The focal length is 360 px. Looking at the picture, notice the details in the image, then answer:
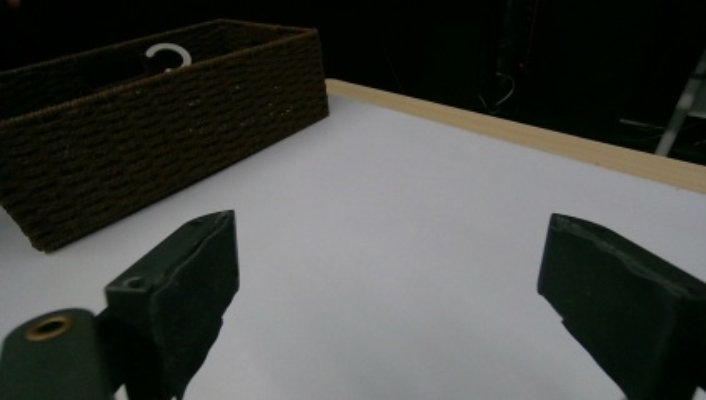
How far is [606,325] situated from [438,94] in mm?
1559

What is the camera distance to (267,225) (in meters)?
0.355

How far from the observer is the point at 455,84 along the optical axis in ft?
4.801

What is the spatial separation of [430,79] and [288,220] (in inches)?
52.24

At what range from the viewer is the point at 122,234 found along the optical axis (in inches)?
14.51

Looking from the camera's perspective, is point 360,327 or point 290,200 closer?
point 360,327

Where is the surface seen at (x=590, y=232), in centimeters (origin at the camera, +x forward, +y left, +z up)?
(8.1, -5.4, -0.7)

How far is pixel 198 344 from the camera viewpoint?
7.7 cm

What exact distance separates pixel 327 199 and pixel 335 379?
0.192 m

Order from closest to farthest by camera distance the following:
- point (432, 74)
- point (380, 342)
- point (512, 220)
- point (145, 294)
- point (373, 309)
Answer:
point (145, 294) → point (380, 342) → point (373, 309) → point (512, 220) → point (432, 74)

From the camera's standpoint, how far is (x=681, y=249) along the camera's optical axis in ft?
0.895

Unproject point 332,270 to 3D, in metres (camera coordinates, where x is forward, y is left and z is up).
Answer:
(0.299, 0.017, -0.059)

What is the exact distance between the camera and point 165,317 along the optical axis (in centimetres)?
6.5

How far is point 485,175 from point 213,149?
12.18 inches

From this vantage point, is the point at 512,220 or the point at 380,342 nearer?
the point at 380,342

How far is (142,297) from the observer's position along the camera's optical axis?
61mm

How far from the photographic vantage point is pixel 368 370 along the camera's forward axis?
227 millimetres

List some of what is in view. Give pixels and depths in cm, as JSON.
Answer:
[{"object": "basket", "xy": [159, 132], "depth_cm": 37.7}]
